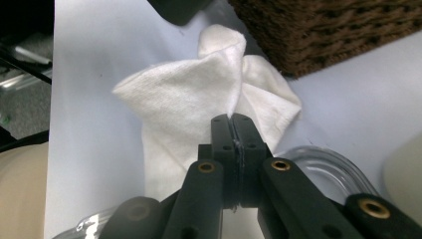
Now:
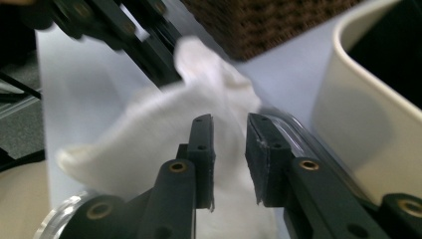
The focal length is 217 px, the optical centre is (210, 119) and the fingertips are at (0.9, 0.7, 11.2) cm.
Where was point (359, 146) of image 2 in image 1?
out of view
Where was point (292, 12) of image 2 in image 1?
[371, 22]
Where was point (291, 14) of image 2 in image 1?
[369, 25]
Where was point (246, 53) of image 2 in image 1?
[299, 69]
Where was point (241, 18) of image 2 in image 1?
[306, 26]
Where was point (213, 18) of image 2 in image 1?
[262, 18]
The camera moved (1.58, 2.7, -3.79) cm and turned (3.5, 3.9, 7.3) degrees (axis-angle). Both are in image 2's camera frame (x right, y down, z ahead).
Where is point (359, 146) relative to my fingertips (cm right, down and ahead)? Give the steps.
Same point in image 1: out of view, so can't triangulate
Depth by eye ~ 12.0 cm
Right of the camera = (x - centre x) * depth / focal length = (359 - 210) * 12.0 / 217 = 8.2 cm
Down from the camera = (y - centre y) * depth / focal length = (146 - 119) * 12.0 / 217 = 1.5 cm
Offset = (right, down, depth) - fingertips = (8.2, 1.5, 12.0) - (0.9, 0.7, 11.2) = (7.3, 0.8, 0.8) cm
Is that point where the fingertips would close? no
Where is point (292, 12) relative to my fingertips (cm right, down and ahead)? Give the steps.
Same point in image 1: (371, 22)
Lens distortion: small
Corrected for the turn = (371, 22) rotated by (-3.5, -3.9, -7.3) degrees = (334, 24)
Disparity in x = 334 - 292 = 42 px
Pixels from centre = 334 - 210 = 124 px
Depth = (focal length * move right - pixels from centre * move ahead) / disparity = (217 * 1.58 - 124 * (-3.79)) / 42 = (342.86 - (-469.96)) / 42 = 812.82 / 42 = 19.4 cm
Right of the camera = (x - centre x) * depth / focal length = (292 - 210) * 19.4 / 217 = 7.3 cm
Down from the camera = (y - centre y) * depth / focal length = (12 - 119) * 19.4 / 217 = -9.6 cm
Offset = (right, down, depth) - fingertips = (7.3, -9.6, 19.4) - (0.9, 0.7, 11.2) = (6.4, -10.3, 8.2) cm
Is that point where the fingertips would close? no
